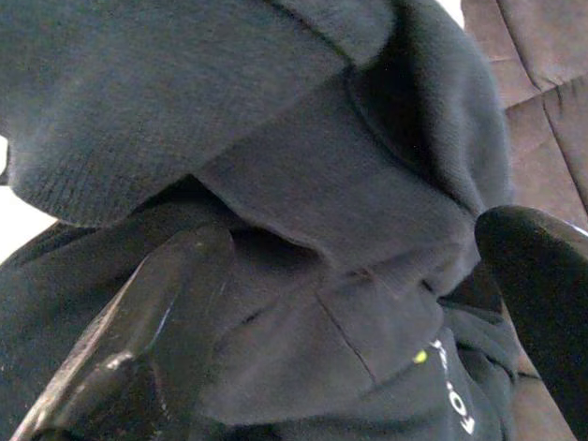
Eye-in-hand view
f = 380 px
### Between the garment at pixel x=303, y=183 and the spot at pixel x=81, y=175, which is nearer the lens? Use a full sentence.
Between the spot at pixel x=81, y=175 and the garment at pixel x=303, y=183, the lens is nearest to the spot at pixel x=81, y=175.

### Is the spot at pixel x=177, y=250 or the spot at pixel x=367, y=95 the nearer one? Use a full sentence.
Between the spot at pixel x=177, y=250 and the spot at pixel x=367, y=95, the one closer to the camera is the spot at pixel x=177, y=250.

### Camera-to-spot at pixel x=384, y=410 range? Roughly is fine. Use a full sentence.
The spot at pixel x=384, y=410 is at a depth of 170 mm.

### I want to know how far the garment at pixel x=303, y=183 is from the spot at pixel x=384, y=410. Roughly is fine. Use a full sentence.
The real-world distance between the garment at pixel x=303, y=183 and the spot at pixel x=384, y=410 is approximately 122 mm.

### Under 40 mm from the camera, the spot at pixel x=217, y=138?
no

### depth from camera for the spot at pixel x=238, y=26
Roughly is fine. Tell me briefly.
The depth of the spot at pixel x=238, y=26 is 72 mm.

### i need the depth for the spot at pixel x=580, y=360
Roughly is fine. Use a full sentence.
The estimated depth of the spot at pixel x=580, y=360 from the camera is 69 mm.

